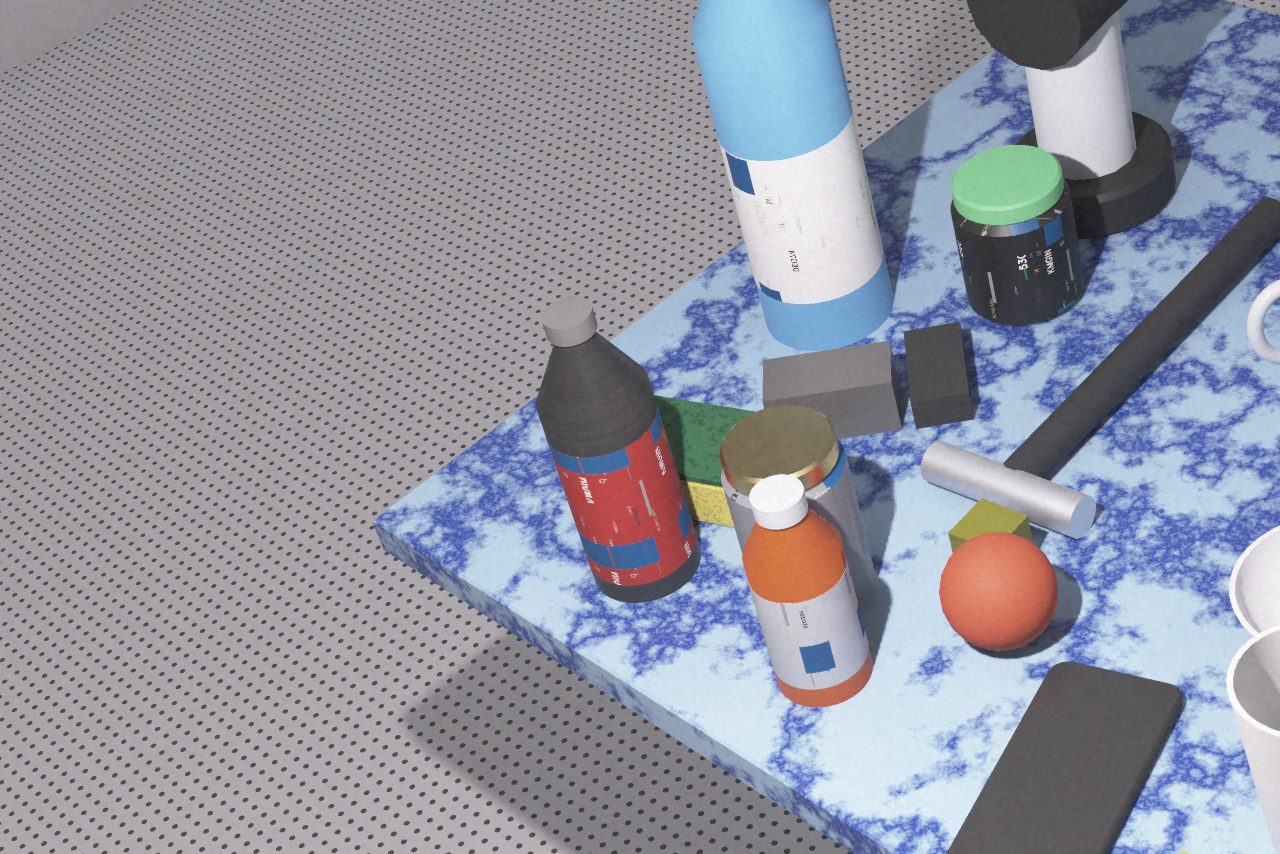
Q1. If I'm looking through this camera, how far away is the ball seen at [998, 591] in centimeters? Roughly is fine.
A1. Roughly 140 centimetres from the viewpoint.

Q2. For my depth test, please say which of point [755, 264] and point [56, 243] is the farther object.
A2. Point [56, 243] is more distant.

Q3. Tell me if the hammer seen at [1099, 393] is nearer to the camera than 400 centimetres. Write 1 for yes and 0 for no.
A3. 1

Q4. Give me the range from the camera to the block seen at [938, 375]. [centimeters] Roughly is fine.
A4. Around 161 centimetres.

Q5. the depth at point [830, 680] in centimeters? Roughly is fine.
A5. Point [830, 680] sits about 143 centimetres away.

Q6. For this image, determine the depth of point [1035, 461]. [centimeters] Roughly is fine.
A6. Estimated at 152 centimetres.

